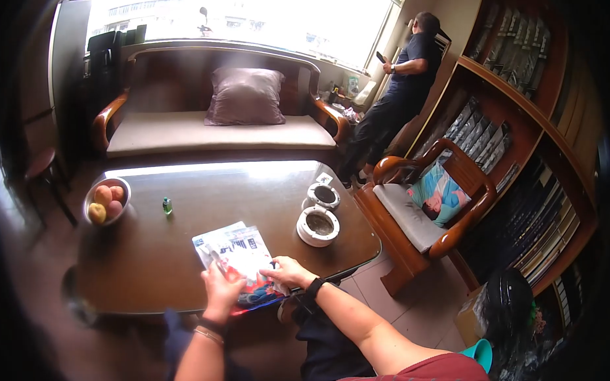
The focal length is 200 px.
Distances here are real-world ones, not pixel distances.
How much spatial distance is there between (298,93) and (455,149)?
1.47m

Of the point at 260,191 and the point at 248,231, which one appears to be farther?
the point at 260,191

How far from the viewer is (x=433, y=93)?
1.49m

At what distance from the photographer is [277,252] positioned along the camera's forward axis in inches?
23.30

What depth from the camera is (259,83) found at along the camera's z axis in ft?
4.17

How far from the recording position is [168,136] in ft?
3.25

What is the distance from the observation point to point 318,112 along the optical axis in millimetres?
1663

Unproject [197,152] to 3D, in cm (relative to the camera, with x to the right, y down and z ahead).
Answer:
(-61.7, -21.7, 103.2)

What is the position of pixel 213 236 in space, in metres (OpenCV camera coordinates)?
(-0.263, 0.134, 0.529)

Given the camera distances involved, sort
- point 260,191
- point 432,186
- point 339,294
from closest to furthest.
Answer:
point 339,294 → point 260,191 → point 432,186

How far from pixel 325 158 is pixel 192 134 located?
35.16 inches

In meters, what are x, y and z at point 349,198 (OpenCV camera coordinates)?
(0.200, 0.035, 0.897)

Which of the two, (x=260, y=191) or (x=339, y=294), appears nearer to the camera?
(x=339, y=294)

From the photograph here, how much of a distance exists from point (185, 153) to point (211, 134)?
0.20m

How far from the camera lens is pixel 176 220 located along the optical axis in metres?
0.56

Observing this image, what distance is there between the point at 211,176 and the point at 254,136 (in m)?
0.52

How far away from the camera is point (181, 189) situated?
0.64 metres

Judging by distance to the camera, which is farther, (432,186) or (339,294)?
(432,186)

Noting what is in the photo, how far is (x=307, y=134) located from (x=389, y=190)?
2.207 ft

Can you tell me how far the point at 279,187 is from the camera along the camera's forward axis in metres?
0.82

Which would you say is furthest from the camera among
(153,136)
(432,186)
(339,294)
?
(432,186)

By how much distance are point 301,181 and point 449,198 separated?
106.9 centimetres

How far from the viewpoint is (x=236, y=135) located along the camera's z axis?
45.14 inches
